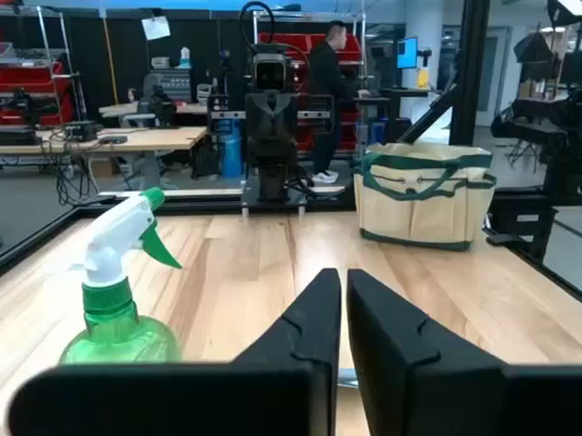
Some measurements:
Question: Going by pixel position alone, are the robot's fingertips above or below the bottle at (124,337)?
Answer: above

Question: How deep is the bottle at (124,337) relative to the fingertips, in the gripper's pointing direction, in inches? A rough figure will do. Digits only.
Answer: 5

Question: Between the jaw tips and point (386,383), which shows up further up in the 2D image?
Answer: the jaw tips

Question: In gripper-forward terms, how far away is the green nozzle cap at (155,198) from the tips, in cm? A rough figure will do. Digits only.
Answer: 18

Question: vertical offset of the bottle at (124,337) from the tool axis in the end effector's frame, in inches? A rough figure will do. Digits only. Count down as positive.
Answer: 4

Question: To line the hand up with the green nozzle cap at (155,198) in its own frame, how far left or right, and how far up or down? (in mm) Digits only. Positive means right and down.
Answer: [-125, 28]

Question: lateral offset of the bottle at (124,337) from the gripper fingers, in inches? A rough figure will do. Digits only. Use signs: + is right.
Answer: -5

